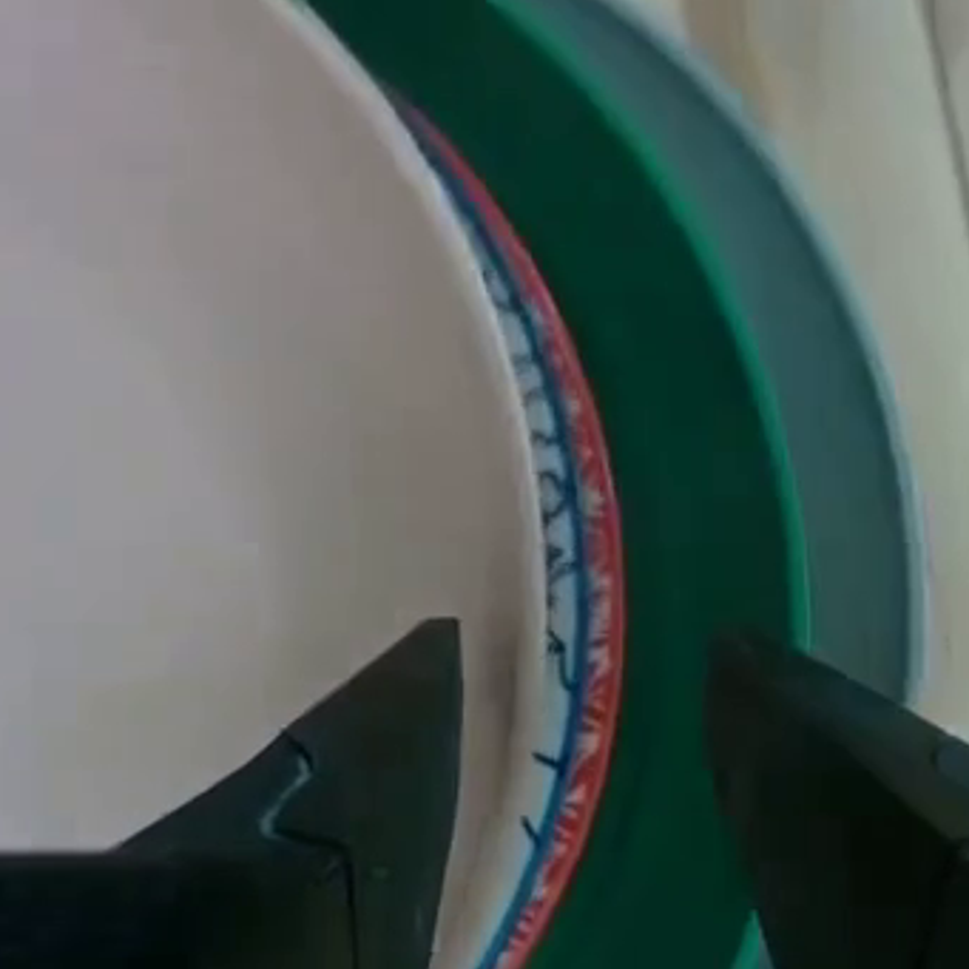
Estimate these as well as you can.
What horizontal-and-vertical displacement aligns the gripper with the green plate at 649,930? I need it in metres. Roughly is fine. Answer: 0.01 metres to the right and 0.05 metres down.
